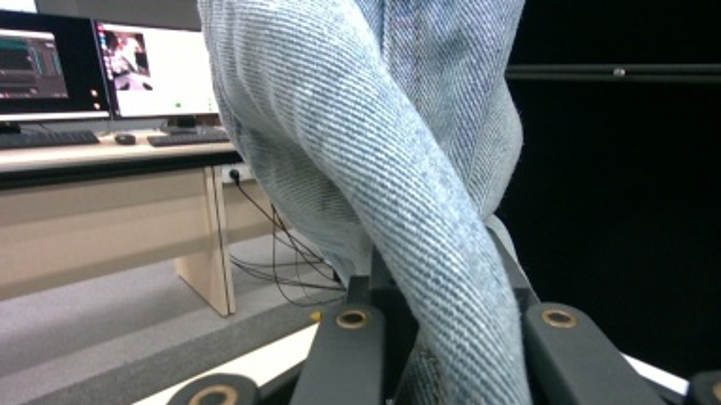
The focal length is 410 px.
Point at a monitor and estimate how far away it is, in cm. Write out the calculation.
Location: (155, 59)
Edges: (156, 29), (156, 115)
Apparent span = 115 - 29 = 86 px
Actual span ≈ 34.1 cm
Distance = focal length · actual span / apparent span = 410 · 34.1 / 86 = 162.6 cm
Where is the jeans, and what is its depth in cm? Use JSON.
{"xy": [368, 112], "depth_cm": 7.0}
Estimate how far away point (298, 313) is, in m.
1.869
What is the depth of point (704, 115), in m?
0.854
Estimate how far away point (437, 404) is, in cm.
7.2
